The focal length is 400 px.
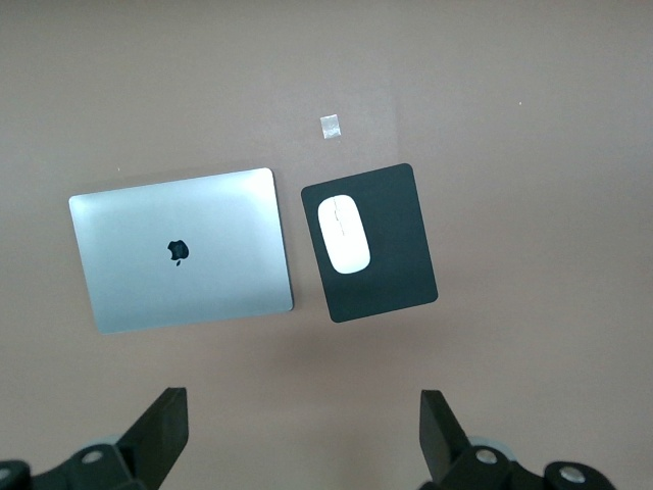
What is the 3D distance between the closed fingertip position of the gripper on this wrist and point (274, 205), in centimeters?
42.5

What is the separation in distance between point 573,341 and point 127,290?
67.5cm

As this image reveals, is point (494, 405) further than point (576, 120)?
Yes

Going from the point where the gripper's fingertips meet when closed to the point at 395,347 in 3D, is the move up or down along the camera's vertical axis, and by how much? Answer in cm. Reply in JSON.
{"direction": "down", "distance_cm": 8.6}

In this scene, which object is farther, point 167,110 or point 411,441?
point 411,441

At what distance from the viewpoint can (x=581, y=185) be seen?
1.825 feet

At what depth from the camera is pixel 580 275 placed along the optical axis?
1.883 ft

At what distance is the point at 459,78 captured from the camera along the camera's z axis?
54.2cm

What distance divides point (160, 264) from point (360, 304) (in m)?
0.302

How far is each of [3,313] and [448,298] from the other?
0.684 metres

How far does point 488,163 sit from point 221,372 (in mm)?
503

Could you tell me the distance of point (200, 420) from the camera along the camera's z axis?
2.048 ft

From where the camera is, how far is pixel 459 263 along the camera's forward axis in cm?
57.7

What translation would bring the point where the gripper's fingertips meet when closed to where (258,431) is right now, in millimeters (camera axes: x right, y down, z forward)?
(-102, 226, 459)

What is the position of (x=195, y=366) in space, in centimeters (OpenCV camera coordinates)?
(-20.9, 18.2, 61.2)

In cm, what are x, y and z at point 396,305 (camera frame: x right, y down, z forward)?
(9.9, 8.4, 58.8)

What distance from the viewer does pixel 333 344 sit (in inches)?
23.62

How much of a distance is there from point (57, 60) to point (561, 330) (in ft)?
2.719

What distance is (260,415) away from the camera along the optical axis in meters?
0.620

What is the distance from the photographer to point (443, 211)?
56.8 cm

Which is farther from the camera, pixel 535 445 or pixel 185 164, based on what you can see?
pixel 535 445

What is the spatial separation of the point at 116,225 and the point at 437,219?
1.533 ft

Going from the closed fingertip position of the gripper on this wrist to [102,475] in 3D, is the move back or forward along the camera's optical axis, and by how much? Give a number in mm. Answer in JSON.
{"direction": "back", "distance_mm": 66}

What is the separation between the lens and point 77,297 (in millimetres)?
602

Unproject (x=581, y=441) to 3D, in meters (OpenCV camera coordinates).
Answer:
(0.391, 0.299, 0.610)
